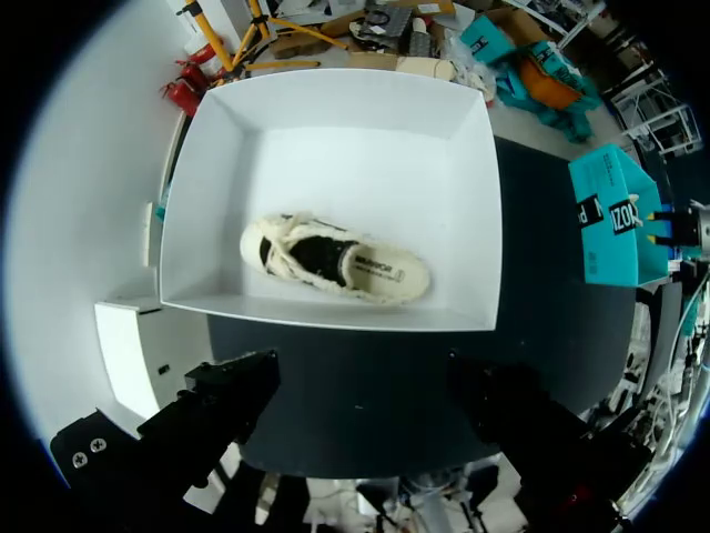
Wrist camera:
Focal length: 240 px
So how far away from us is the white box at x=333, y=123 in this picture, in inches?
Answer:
13.0 in from the camera.
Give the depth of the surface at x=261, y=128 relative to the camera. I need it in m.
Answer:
Depth: 0.329 m.
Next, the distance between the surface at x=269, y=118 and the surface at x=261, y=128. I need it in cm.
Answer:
Somewhere around 3.6 cm.
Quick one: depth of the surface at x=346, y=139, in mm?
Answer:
It's roughly 340 mm from the lens.
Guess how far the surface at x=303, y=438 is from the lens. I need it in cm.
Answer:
34.7 cm.
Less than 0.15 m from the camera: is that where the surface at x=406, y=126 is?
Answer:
No.
